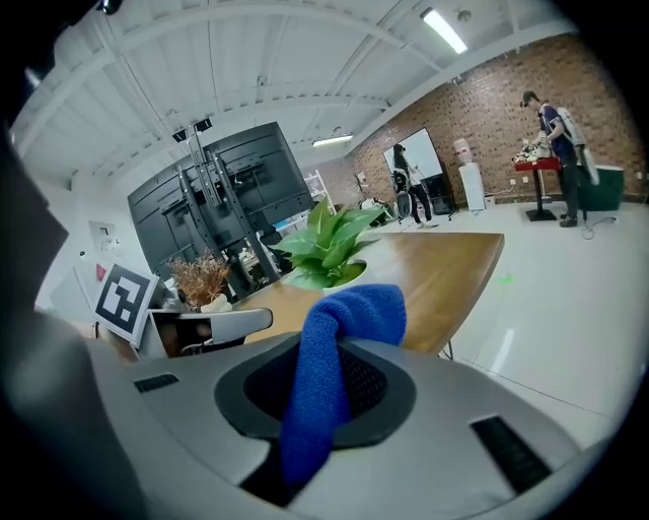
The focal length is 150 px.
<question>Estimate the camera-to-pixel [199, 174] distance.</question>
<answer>644 millimetres</answer>
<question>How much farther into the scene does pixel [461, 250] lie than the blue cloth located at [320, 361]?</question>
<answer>190 millimetres</answer>
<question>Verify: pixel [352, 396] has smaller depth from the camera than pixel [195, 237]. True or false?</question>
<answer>true</answer>
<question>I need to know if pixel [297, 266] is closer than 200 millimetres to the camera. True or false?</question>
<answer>false</answer>
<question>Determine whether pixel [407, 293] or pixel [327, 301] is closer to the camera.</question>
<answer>pixel [327, 301]</answer>
